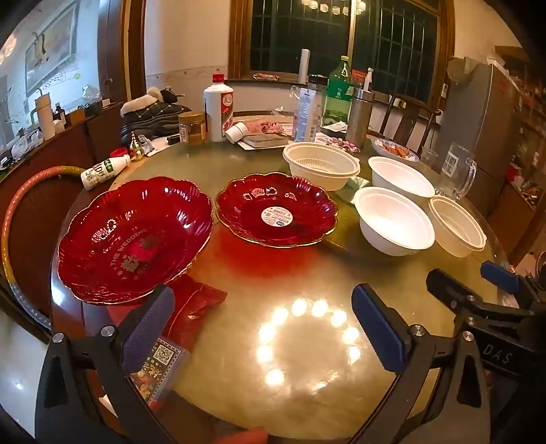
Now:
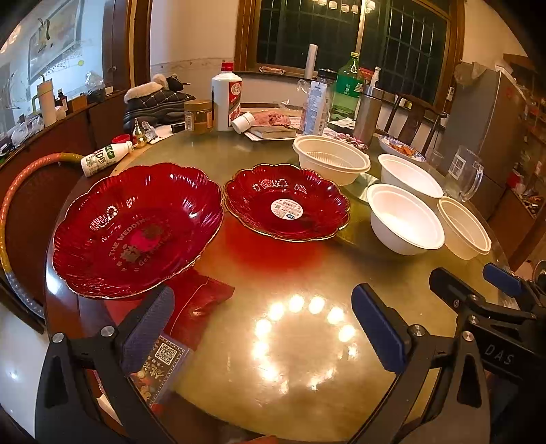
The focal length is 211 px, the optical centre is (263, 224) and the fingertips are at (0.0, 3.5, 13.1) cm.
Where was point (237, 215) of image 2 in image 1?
[228, 225]
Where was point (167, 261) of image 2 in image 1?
[163, 269]
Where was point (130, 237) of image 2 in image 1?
[129, 248]
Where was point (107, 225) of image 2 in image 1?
[108, 237]
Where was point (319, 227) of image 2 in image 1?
[307, 233]
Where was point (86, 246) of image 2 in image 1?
[89, 257]
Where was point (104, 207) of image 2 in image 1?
[104, 220]
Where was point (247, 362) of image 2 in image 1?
[242, 363]
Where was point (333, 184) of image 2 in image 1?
[322, 190]
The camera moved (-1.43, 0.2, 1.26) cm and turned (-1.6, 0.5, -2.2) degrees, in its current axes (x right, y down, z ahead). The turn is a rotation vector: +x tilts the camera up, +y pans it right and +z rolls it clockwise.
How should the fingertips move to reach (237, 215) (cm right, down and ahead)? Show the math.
In image 1: (228, 225)
Lens distortion: small
Without the rotation = (228, 225) rotated by (1.6, -0.5, 2.2) degrees = (226, 218)
Parallax in x = 226 - 237 = -11 px
Pixels from centre = 226 - 263 = -37 px
Depth = (focal length * move right - pixels from centre * move ahead) / parallax = (211 * (-1.43) - (-37) * 1.26) / (-11) = (-301.73 - (-46.62)) / (-11) = -255.11 / (-11) = 23.2 cm
Right of the camera = (x - centre x) * depth / focal length = (237 - 263) * 23.2 / 211 = -2.9 cm
Down from the camera = (y - centre y) * depth / focal length = (215 - 224) * 23.2 / 211 = -1.0 cm
From the fingertips = (right, down, depth) - fingertips = (-2.9, -1.0, 23.2) - (0.0, 3.5, 13.1) = (-2.9, -4.5, 10.1) cm
Between the fingers? no
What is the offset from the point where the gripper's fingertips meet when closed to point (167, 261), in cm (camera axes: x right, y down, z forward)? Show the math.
In image 1: (163, 269)
Lens distortion: too large to triangulate
Depth ~ 19.9 cm
Right of the camera ~ -9.8 cm
Down from the camera ~ 3.9 cm
From the fingertips = (right, down, depth) - fingertips = (-9.8, 3.9, 19.9) - (0.0, 3.5, 13.1) = (-9.8, 0.4, 6.8) cm
Between the fingers? no
